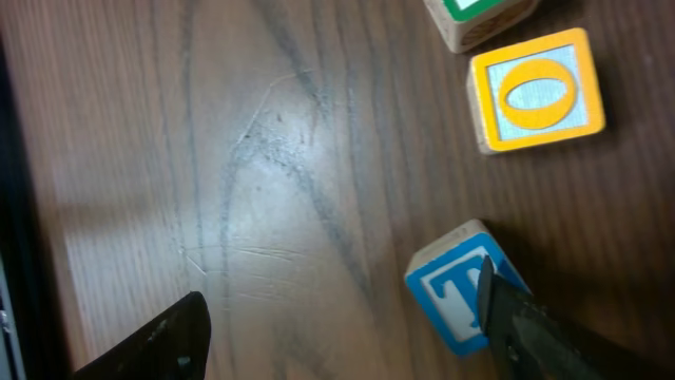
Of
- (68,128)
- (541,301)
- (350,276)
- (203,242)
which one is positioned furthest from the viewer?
(68,128)

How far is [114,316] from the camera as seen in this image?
19.6 cm

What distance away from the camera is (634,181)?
0.372 ft

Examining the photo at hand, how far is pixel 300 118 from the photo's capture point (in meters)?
0.152

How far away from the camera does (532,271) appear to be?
0.125 meters

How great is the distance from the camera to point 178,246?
17.8 cm

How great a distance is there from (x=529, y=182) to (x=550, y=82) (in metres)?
0.041

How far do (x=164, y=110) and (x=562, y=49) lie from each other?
6.81 inches

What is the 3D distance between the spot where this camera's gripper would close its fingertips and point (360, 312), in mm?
57

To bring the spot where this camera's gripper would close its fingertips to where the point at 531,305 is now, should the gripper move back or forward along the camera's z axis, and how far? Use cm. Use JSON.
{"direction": "back", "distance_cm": 2.1}

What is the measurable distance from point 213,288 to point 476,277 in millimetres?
126

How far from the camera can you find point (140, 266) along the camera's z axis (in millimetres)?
187

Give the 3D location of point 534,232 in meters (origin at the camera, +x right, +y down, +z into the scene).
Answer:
(0.073, 0.016, 0.124)

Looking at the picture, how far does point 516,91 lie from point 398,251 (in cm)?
7.4

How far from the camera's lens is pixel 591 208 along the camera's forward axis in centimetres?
11.8

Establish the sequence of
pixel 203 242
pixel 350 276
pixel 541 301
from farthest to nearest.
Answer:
pixel 203 242
pixel 350 276
pixel 541 301

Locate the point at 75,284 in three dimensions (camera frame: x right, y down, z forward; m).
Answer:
(-0.157, 0.058, 0.205)

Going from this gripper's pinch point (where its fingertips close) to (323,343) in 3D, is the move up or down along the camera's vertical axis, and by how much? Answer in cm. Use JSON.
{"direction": "down", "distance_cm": 3.5}

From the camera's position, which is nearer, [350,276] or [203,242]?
[350,276]

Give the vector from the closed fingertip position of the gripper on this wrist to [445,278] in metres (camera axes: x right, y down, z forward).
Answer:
(0.035, -0.007, 0.012)

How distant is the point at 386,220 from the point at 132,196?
0.460 feet

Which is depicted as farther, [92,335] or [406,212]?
[92,335]

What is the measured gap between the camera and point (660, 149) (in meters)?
0.111

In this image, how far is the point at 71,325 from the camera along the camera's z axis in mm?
208

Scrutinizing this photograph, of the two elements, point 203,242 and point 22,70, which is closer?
point 203,242

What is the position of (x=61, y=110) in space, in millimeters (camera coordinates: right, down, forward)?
(-162, -46, 202)

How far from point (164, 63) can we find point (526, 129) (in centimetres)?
17.0
